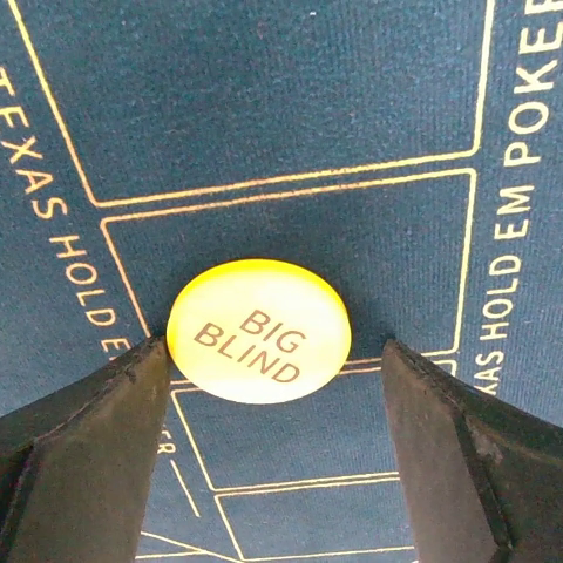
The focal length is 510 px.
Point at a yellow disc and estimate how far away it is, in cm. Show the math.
Pixel: (258, 325)
Endpoints: (167, 331), (350, 331)
Size in pixels = 350 - 167 = 183 px
Real size: about 4.8 cm
Depth = focal length * real size / size in pixels = 510 * 4.8 / 183 = 13.4 cm
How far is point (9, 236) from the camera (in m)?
0.123
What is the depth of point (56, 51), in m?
0.098
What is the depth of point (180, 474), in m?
0.189
